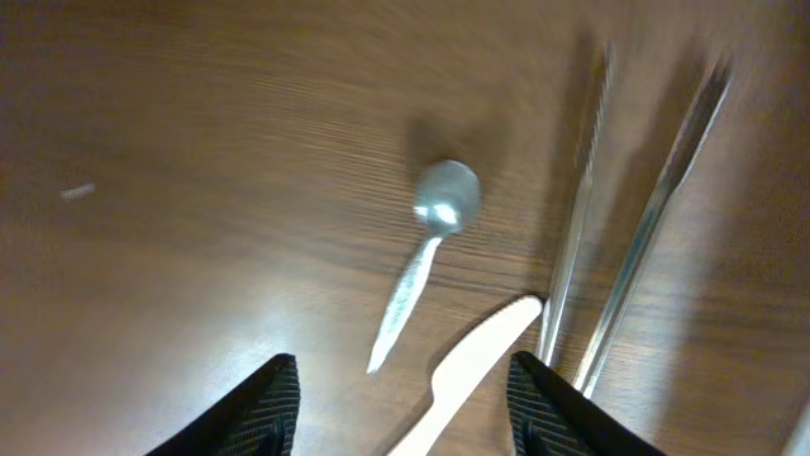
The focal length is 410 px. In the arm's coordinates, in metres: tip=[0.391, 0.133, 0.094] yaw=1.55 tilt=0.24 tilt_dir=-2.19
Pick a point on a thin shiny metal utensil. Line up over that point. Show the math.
Thin shiny metal utensil: pixel (448, 188)
Spot straight below the gripper: (448, 234)
Gap right in the image ≈ 0.000 m
Gap up in the image ≈ 0.022 m
Image right, in the arm's axes = (cos(yaw), sin(yaw)) = (cos(1.55), sin(1.55)) = (0.021, 1.000)
Image up, in the arm's axes = (-sin(yaw), cos(yaw)) = (-1.000, 0.021)
Move = gap right × image right + gap up × image up = 0.000 × (0.021, 1.000) + 0.022 × (-1.000, 0.021) = (-0.022, 0.000) m
New position = tip + move = (0.391, 0.133) + (-0.022, 0.000) = (0.369, 0.133) m
Length of the move = √((-0.022)² + 0.000²) = 0.022 m
Lined up before moving (within 0.02 m)? 0.022 ≥ 0.02, so no
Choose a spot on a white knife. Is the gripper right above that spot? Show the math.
White knife: pixel (462, 369)
Spot straight below the gripper: (448, 234)
Gap right in the image ≈ 0.011 m
Gap up in the image ≈ -0.077 m
Image right, in the arm's axes = (cos(yaw), sin(yaw)) = (cos(1.55), sin(1.55)) = (0.021, 1.000)
Image up, in the arm's axes = (-sin(yaw), cos(yaw)) = (-1.000, 0.021)
Move = gap right × image right + gap up × image up = 0.011 × (0.021, 1.000) + (-0.077) × (-1.000, 0.021) = (0.077, 0.009) m
New position = tip + move = (0.391, 0.133) + (0.077, 0.009) = (0.468, 0.142) m
Length of the move = √(0.077² + 0.009²) = 0.078 m
Lined up (within 0.02 m)? 0.078 ≥ 0.02, so no
